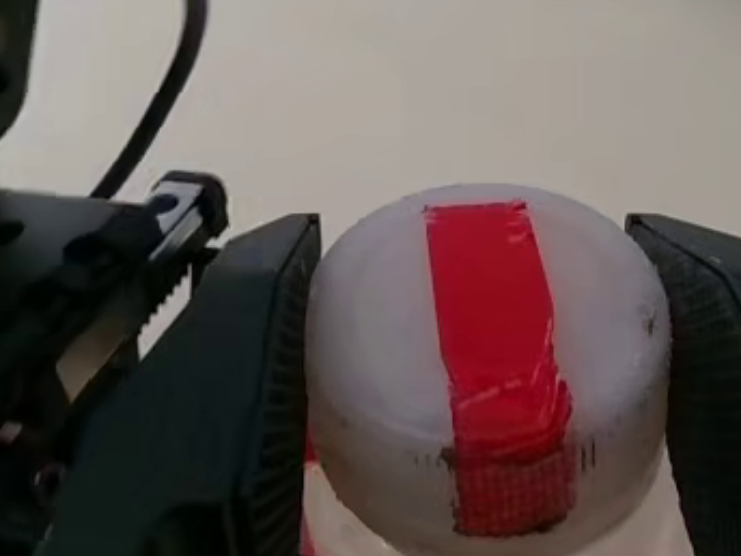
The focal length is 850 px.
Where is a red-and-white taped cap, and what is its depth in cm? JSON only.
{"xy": [487, 358], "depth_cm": 7.9}
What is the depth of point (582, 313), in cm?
8.2
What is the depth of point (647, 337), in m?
0.08
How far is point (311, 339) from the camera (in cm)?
8.6
